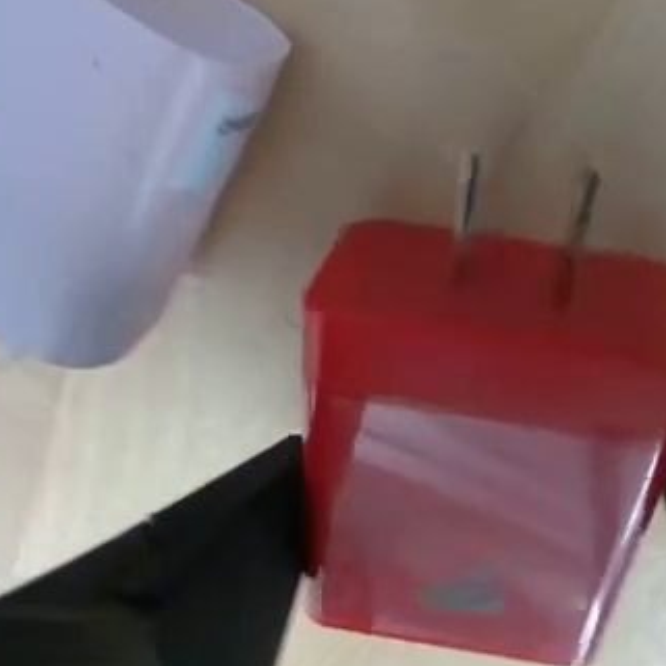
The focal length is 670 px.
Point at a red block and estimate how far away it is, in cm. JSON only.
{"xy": [488, 447], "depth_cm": 8.4}
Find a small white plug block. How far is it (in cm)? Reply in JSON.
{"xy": [21, 156], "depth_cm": 6.6}
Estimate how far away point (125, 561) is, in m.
0.064
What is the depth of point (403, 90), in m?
0.084
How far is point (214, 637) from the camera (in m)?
0.069
